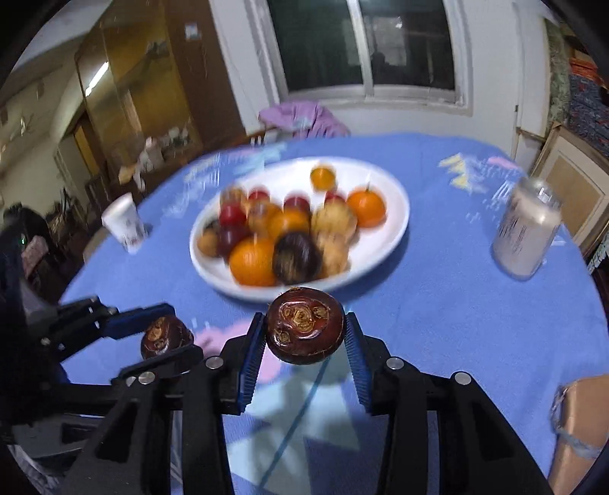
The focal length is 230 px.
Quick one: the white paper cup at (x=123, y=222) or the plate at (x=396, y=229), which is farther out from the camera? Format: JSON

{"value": "white paper cup"}

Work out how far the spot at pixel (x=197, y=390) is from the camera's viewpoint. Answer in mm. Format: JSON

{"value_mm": 61}

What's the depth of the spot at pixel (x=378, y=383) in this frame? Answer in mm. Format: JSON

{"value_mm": 70}

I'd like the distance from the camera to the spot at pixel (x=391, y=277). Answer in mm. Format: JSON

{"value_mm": 211}

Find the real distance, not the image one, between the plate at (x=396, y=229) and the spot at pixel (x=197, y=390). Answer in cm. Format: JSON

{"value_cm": 20.8}

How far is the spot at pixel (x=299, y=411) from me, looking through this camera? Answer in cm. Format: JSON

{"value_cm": 14.3}

